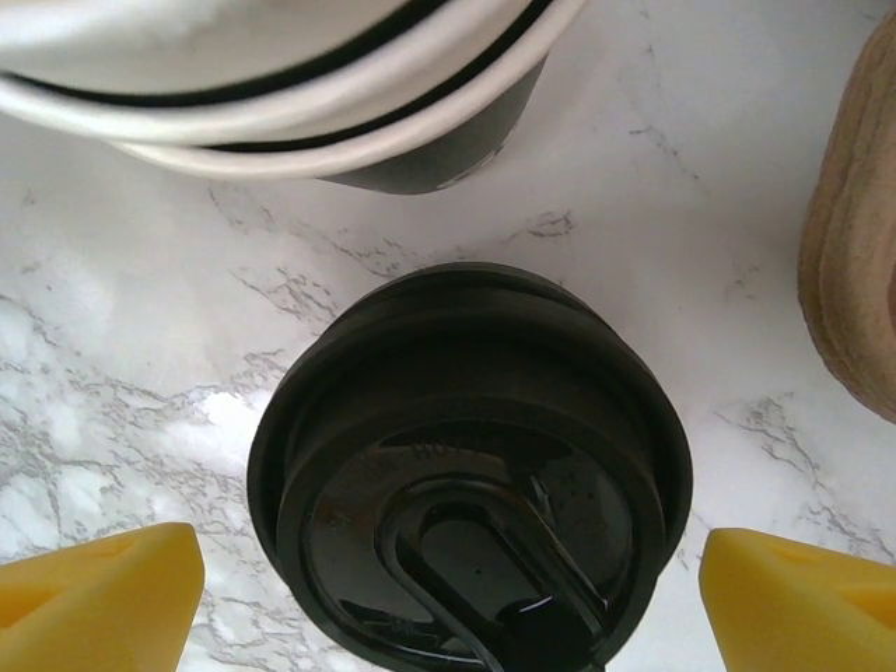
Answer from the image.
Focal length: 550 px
**How much do I need to move up or down, in my own frame, to center the gripper on the black lid at (471, 461)?**
15 millimetres up.

**How far must you still advance to be level with the black lid at (471, 461)?**
6 millimetres.

**Give the lateral move that would center the gripper on the black lid at (471, 461).**
3 millimetres to the right.

